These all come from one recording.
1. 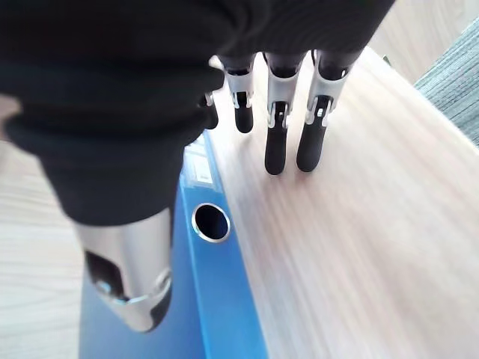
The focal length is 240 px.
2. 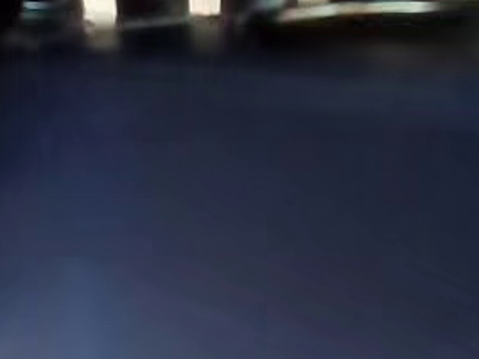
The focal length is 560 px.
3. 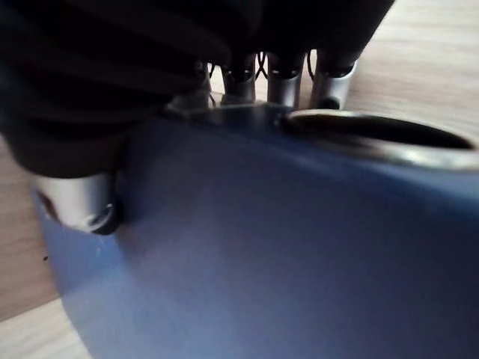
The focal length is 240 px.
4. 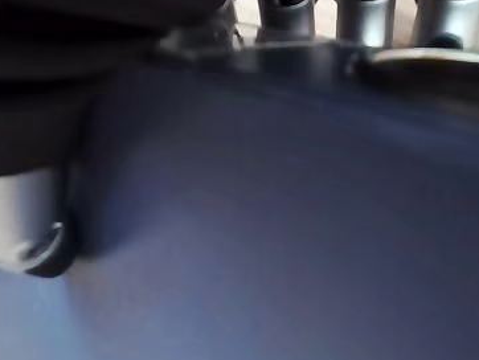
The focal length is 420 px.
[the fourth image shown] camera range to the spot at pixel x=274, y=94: 0.06 m
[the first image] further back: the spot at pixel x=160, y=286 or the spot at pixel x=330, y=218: the spot at pixel x=330, y=218
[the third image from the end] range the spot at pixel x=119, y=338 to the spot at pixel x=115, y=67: 0.03 m
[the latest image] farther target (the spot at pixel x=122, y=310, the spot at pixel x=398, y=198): the spot at pixel x=122, y=310
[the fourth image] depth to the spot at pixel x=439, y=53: 0.07 m
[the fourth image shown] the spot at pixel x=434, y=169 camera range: 0.05 m
